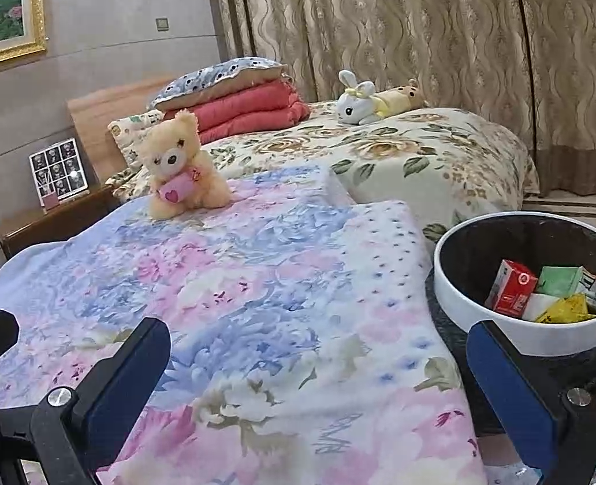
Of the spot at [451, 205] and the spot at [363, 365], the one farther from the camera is the spot at [451, 205].
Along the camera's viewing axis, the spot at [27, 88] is 1.207 metres out.
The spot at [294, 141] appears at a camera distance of 1.056 metres.
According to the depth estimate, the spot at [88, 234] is 0.719 metres from the camera.
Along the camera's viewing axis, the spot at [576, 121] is 1.274 metres out.
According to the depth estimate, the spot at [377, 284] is 0.355 metres from the camera.
